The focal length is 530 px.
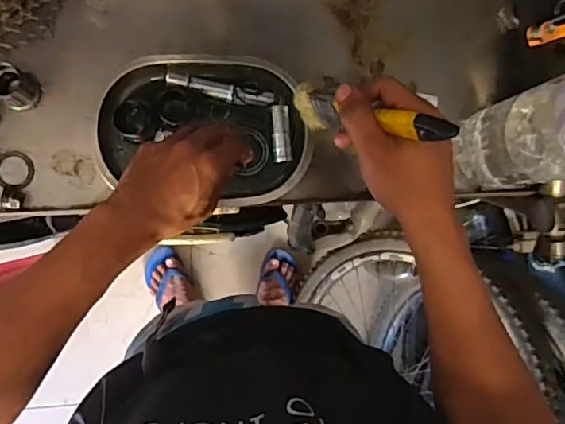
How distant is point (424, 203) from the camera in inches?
15.71

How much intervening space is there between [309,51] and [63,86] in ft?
0.871

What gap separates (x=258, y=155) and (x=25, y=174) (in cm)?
23.9

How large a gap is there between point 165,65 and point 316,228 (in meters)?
0.695

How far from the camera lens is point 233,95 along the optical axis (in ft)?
1.811

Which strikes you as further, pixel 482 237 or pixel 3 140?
pixel 482 237

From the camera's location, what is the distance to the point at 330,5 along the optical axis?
1.935 feet

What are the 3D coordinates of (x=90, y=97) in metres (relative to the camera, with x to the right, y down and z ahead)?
(-0.200, -0.119, 0.551)

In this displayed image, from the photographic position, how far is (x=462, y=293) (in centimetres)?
40.6

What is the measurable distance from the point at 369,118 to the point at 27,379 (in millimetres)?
323

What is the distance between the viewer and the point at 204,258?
4.579ft

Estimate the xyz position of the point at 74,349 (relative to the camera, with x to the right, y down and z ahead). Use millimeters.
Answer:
(-528, 348, 1341)

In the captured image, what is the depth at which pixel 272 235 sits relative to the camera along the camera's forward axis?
1420 mm

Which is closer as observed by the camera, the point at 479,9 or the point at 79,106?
the point at 79,106

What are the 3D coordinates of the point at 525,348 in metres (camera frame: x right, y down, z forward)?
(0.429, 0.240, 0.935)

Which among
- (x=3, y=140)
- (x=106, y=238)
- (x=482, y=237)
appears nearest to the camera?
(x=106, y=238)

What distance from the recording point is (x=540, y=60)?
57.8cm

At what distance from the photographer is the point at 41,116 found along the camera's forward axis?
0.545 meters

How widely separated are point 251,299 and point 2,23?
40.7 centimetres

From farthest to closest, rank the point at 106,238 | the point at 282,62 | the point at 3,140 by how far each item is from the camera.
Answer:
the point at 282,62, the point at 3,140, the point at 106,238

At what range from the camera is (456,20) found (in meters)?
0.611

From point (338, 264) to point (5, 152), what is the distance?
34.20 inches
